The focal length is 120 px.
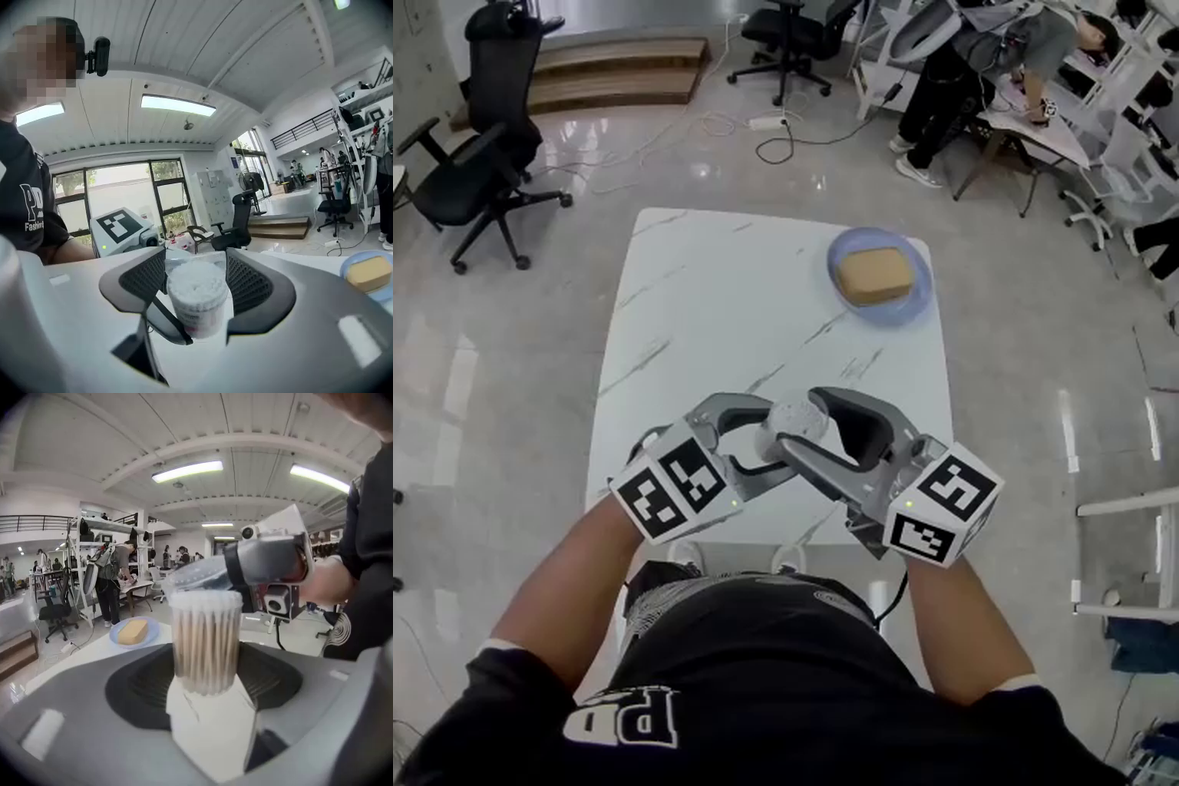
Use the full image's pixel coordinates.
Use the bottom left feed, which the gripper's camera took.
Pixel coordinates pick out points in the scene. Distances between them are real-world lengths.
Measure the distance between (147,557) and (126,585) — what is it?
1.805 metres

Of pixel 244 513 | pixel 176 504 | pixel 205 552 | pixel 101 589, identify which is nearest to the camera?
pixel 101 589

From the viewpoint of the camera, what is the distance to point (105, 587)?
1.397 metres

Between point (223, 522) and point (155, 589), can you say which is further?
point (223, 522)

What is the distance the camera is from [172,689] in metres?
0.286

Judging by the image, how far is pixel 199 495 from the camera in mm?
2690

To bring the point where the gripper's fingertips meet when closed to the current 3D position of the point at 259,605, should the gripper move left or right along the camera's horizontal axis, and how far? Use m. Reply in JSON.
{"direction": "right", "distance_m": 0.079}

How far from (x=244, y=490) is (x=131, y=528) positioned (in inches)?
113.59

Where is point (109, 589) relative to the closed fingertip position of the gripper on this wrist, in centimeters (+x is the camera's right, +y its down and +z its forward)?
(-123.5, -4.4, 130.2)

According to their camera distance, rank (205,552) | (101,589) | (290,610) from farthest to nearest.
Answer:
(205,552) → (101,589) → (290,610)

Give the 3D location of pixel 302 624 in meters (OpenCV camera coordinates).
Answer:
(2.192, 0.738, 1.806)

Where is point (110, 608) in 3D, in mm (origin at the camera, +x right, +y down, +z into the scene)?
(-1263, 279, 1483)

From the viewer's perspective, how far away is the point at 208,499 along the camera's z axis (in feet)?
9.108

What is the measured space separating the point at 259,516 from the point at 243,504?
144.1 cm

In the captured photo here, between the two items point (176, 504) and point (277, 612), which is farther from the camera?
point (176, 504)

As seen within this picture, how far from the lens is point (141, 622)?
55.9 centimetres

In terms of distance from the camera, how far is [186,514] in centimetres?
401.6

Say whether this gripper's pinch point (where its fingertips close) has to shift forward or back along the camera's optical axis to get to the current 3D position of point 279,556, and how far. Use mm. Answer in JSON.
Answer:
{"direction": "back", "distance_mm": 24}

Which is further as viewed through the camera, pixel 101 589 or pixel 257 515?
pixel 257 515

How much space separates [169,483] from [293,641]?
4.022 m

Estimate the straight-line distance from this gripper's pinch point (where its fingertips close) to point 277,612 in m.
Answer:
0.104

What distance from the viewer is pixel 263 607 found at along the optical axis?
0.155 metres

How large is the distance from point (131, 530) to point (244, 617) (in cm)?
314.5

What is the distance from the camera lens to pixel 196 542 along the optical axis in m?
5.344

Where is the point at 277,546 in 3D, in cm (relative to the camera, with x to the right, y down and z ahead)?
(7.2, -3.9, 8.6)

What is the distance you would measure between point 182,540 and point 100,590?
4.730 m

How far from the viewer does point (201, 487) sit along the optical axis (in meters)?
2.223
